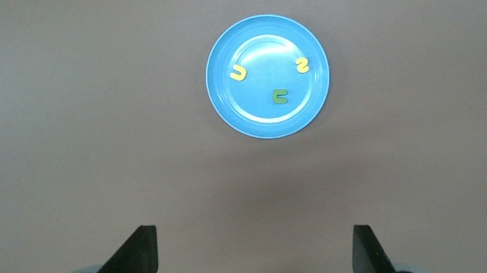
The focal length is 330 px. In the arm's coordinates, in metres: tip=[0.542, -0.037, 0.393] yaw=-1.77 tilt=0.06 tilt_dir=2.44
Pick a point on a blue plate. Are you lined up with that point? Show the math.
Blue plate: at (267, 69)
Going straight down, the gripper lands at: (278, 110)
Gap right in the image ≈ -0.017 m
Gap up in the image ≈ 0.067 m
Image right, in the arm's axes = (cos(yaw), sin(yaw)) = (cos(-1.77), sin(-1.77)) = (-0.198, -0.980)
Image up, in the arm's axes = (-sin(yaw), cos(yaw)) = (0.980, -0.198)
Move = gap right × image right + gap up × image up = -0.017 × (-0.198, -0.980) + 0.067 × (0.980, -0.198) = (0.069, 0.003) m
Target = tip + move = (0.542, -0.037) + (0.069, 0.003) = (0.611, -0.034) m
Distance to move = √(0.069² + 0.003²) = 0.069 m
Lined up (within 0.02 m)? 0.069 ≥ 0.02, so no
